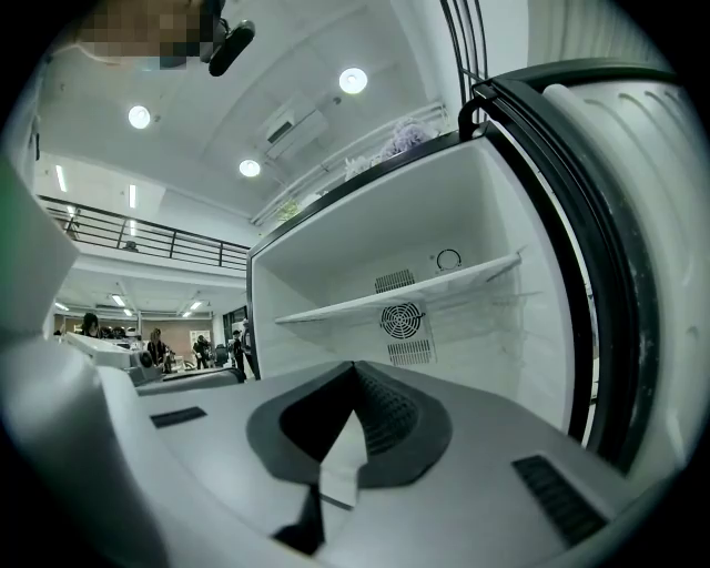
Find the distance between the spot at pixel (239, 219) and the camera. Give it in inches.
Around 167.1 inches.

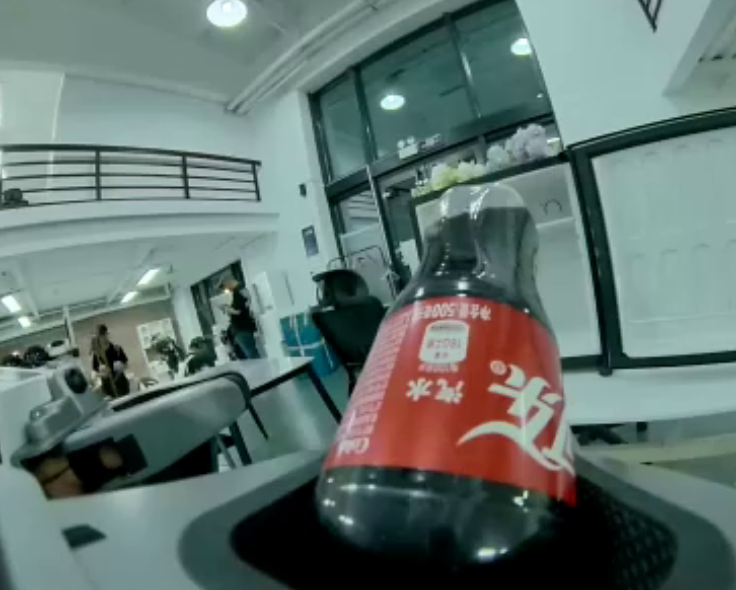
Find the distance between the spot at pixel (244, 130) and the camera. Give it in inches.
Around 198.6 inches.

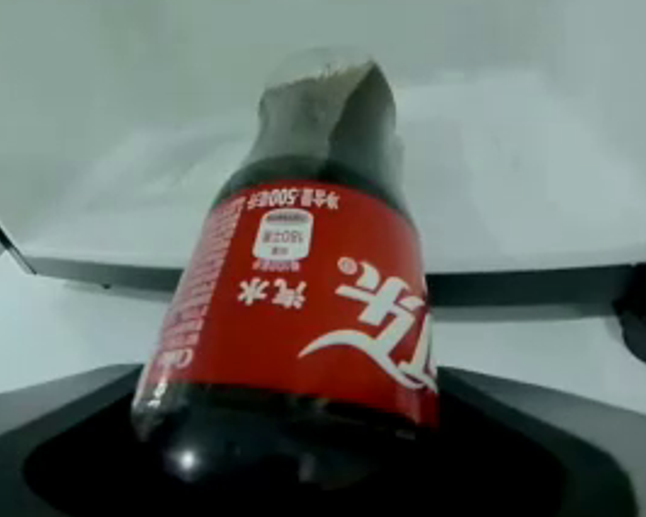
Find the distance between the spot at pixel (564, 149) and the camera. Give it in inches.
Around 6.1 inches.

